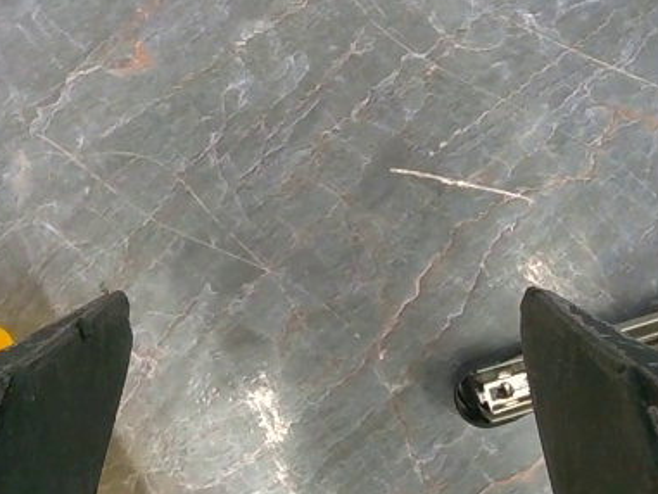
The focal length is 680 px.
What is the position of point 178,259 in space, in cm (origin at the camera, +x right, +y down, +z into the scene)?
(-7.0, 0.6, 31.6)

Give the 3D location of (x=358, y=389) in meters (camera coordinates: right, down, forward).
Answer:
(0.013, 0.065, 0.314)

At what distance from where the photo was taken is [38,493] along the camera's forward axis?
0.105 meters

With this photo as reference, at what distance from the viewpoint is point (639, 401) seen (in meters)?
0.092

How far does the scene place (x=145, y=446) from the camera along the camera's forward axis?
1.019ft

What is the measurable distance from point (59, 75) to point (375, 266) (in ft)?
0.579

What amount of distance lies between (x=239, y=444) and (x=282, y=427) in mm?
21

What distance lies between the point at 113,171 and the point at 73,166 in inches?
0.75

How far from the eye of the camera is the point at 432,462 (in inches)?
12.28

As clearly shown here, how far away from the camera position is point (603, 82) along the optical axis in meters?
0.325

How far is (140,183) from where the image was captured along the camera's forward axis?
319 millimetres

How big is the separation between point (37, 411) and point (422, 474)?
0.782 ft

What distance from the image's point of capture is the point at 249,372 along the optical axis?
314mm

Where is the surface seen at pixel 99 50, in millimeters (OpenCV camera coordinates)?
(-111, -94, 323)

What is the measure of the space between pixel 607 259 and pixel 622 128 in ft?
0.211

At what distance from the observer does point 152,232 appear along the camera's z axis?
317 millimetres

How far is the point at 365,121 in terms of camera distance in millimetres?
322

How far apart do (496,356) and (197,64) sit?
198mm
